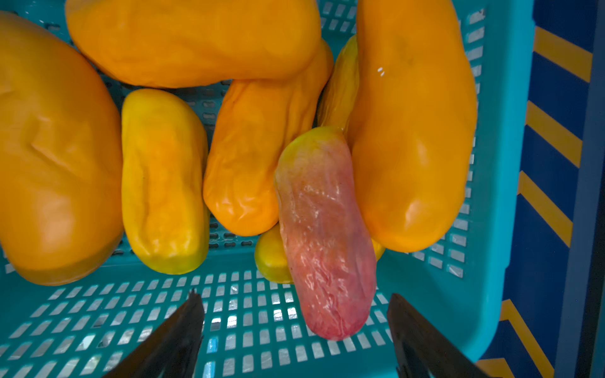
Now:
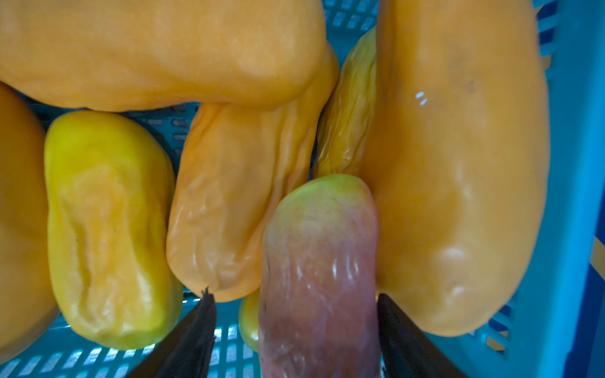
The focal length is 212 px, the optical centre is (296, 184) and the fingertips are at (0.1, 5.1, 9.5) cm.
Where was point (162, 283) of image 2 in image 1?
[199, 217]
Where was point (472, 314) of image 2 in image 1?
[425, 225]
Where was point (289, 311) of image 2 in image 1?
[297, 219]
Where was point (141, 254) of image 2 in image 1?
[186, 192]
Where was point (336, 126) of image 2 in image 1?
[332, 104]
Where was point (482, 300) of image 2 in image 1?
[432, 214]
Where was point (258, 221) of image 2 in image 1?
[273, 167]
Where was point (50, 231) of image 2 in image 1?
[124, 170]
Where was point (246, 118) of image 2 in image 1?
[265, 92]
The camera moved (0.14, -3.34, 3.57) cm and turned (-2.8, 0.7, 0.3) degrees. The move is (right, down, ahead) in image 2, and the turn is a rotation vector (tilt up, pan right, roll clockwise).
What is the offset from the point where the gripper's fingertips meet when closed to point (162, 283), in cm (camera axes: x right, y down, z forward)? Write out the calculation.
Match in image 1: (199, 217)
Lens distortion: small
With the camera's turn undone = (199, 217) rotated by (2.8, -0.7, -0.3) degrees = (197, 207)
Parallax in y = 207 - 283 = -76 px
Pixels from centre = 207 - 184 = 23 px
Depth = (focal length * move down - pixels from centre * move ahead) / parallax = (212 * (-3.34) - 23 * 3.57) / (-76) = (-708.08 - 82.11) / (-76) = -790.19 / (-76) = 10.4 cm
Right of the camera ~ -6.5 cm
Down from the camera ~ 4.5 cm
Offset = (right, down, depth) - fingertips = (-6.5, 4.5, 10.4) - (0.1, 5.1, 9.5) = (-6.6, -0.6, 0.9) cm
Between the fingers? no
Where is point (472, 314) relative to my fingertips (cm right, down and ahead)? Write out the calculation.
Match in image 1: (425, 225)
Lens distortion: small
With the camera's turn undone = (425, 225) rotated by (2.8, -0.7, -0.3) degrees = (421, 213)
Parallax in y = 213 - 314 = -101 px
Pixels from centre = 213 - 184 = 29 px
Depth = (focal length * move down - pixels from centre * move ahead) / parallax = (212 * (-3.34) - 29 * 3.57) / (-101) = (-708.08 - 103.53) / (-101) = -811.61 / (-101) = 8.0 cm
Right of the camera ~ 6.7 cm
Down from the camera ~ 4.6 cm
Offset = (right, down, depth) - fingertips = (6.7, 4.6, 8.0) - (0.1, 5.1, 9.5) = (6.6, -0.5, -1.5) cm
Between the fingers? no
